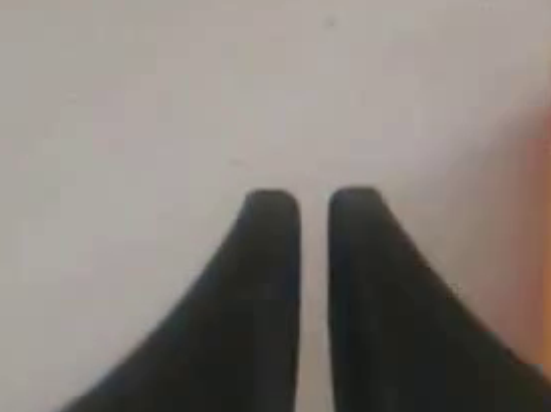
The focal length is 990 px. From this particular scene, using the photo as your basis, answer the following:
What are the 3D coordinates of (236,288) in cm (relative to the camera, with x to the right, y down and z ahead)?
(-0.4, 0.8, 9.8)

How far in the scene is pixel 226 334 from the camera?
90mm

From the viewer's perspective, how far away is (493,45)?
1.202 ft

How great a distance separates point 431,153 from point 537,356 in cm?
7.7

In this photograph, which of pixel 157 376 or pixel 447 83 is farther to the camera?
pixel 447 83

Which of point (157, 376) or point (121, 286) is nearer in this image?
point (157, 376)

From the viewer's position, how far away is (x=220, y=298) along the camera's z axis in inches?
3.82

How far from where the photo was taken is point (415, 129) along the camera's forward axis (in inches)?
14.20

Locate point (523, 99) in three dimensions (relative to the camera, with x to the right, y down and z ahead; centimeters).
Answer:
(9.1, -3.9, 36.0)

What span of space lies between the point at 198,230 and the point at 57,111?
72 mm

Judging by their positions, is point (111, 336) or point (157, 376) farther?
point (111, 336)

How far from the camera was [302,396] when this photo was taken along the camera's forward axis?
342mm

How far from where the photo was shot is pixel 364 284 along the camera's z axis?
0.323 feet

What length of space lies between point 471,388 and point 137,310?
0.281 metres

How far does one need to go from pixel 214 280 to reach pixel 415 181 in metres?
0.260

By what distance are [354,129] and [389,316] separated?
0.274 m

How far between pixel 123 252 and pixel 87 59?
3.05 inches

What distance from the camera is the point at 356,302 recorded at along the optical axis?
0.096 m

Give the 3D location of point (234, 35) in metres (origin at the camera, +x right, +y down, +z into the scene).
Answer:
(-0.016, -0.065, 0.377)

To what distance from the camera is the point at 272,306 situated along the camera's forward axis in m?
0.095

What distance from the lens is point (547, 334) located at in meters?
0.293
